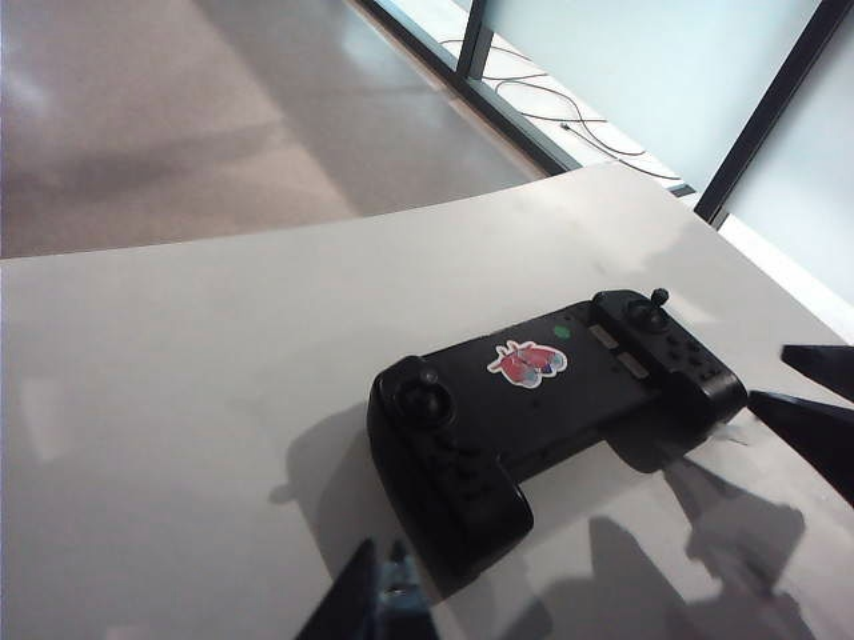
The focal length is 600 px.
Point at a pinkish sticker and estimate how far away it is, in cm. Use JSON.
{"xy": [527, 362], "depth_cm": 34.7}
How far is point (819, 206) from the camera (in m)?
1.342
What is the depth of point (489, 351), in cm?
34.6
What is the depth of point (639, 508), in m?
0.331
